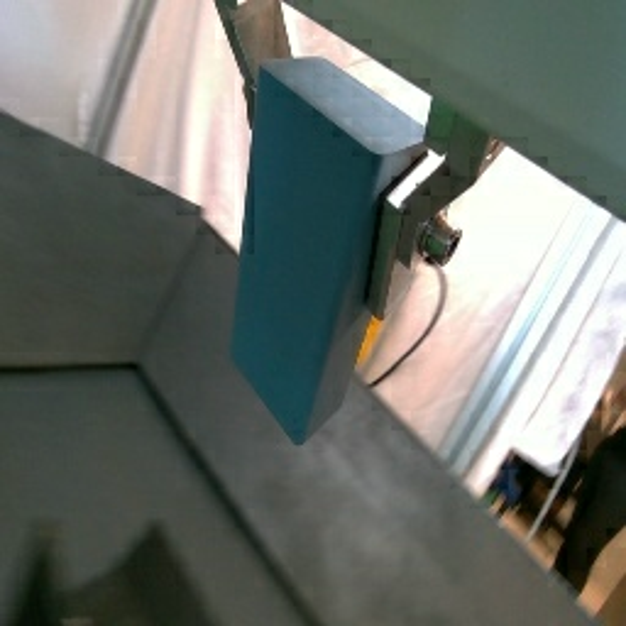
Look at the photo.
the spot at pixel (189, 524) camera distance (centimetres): 39
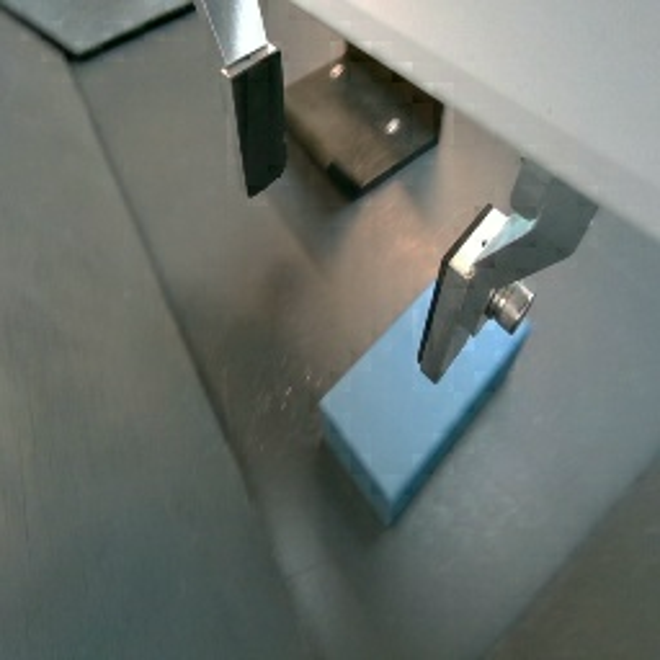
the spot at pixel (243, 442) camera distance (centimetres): 22
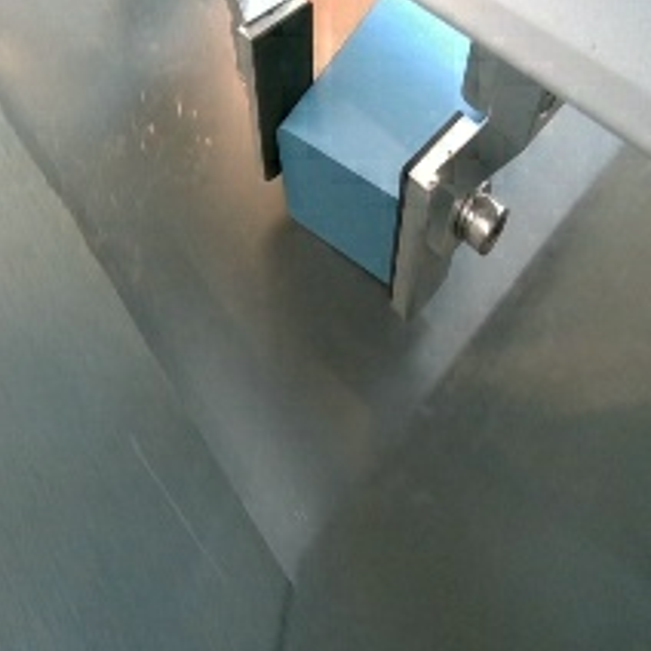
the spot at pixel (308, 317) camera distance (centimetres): 15
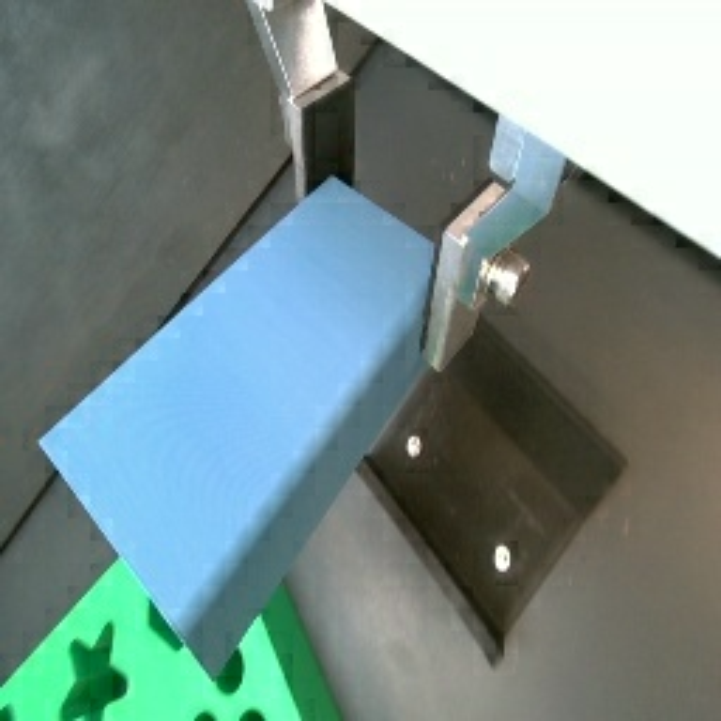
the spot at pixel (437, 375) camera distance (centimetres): 31
